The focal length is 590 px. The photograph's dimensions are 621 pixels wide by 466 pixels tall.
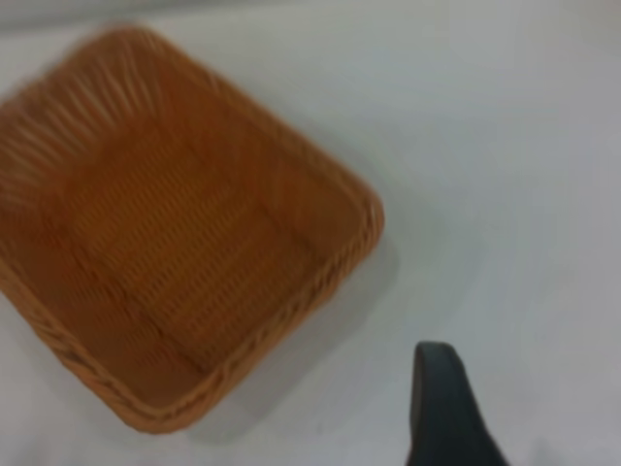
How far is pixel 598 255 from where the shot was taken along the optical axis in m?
0.411

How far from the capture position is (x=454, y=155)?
466 mm

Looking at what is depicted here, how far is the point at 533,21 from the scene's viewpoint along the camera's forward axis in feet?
1.651

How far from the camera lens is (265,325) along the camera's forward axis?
1.091ft

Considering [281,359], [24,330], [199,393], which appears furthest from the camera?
[24,330]

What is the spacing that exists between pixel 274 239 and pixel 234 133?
0.085 metres

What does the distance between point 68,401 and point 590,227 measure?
15.54 inches

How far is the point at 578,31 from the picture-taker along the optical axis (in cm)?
49.1

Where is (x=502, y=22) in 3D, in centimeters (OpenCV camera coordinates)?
(16.8, -18.4, 50.9)

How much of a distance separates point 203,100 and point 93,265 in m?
0.154

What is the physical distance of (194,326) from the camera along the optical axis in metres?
0.428

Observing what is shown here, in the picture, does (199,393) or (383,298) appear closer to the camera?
(199,393)

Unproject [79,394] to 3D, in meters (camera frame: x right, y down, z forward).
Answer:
(-0.165, 0.114, 0.434)

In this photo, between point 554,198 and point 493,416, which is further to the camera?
point 554,198

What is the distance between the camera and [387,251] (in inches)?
17.31

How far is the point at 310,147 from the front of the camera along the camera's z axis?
0.385 m

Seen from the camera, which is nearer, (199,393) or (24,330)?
(199,393)

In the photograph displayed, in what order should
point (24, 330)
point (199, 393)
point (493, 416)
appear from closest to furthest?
point (199, 393) → point (493, 416) → point (24, 330)

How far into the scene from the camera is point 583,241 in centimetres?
41.7

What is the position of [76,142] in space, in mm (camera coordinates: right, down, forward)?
(-182, -76, 472)

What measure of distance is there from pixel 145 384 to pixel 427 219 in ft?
0.760

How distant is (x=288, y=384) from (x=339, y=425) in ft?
0.145

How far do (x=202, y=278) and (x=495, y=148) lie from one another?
24.8 cm
